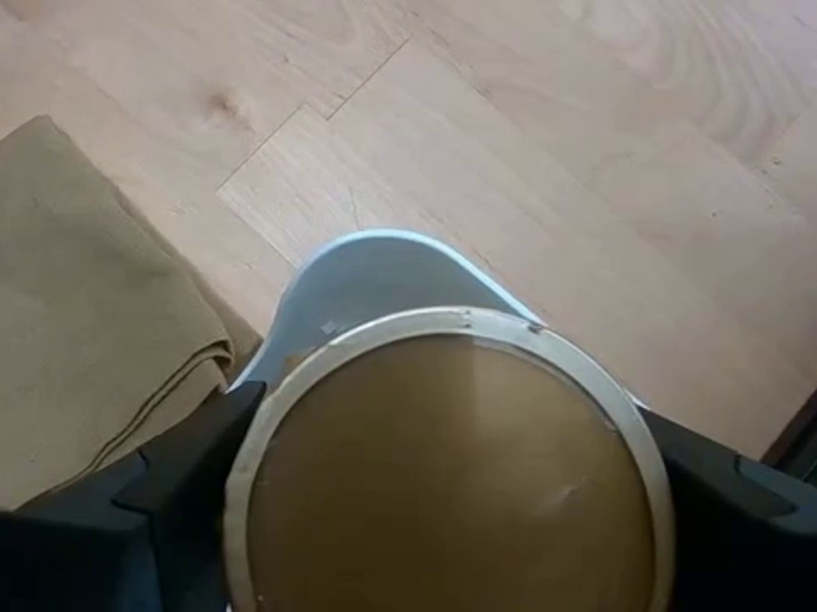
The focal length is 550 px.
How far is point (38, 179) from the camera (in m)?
0.183
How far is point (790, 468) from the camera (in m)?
0.180
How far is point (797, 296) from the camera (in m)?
0.201
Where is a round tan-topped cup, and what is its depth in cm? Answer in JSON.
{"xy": [450, 476], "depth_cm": 7.4}
